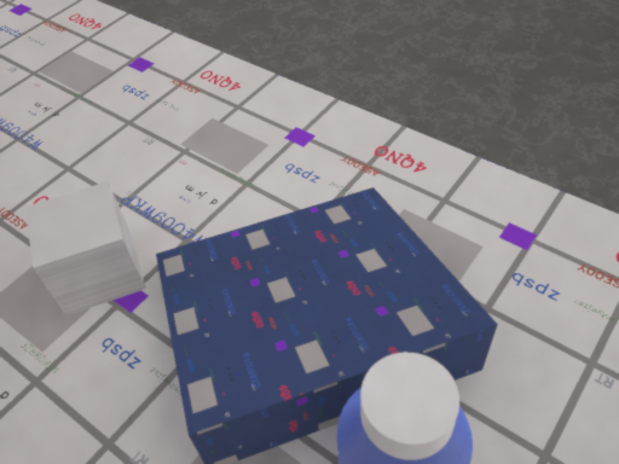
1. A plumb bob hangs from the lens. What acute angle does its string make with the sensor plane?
50°.
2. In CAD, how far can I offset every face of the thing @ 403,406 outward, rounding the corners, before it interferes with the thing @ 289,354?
1.8 centimeters.
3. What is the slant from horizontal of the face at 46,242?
0°.
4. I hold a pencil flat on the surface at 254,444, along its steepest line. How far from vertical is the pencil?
0°.
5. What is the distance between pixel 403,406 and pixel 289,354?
9.9 centimeters.
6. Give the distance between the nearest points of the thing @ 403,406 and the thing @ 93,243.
15.3 centimeters.
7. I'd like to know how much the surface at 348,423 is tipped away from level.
64°.
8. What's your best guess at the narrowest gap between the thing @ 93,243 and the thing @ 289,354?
1.0 centimeters.
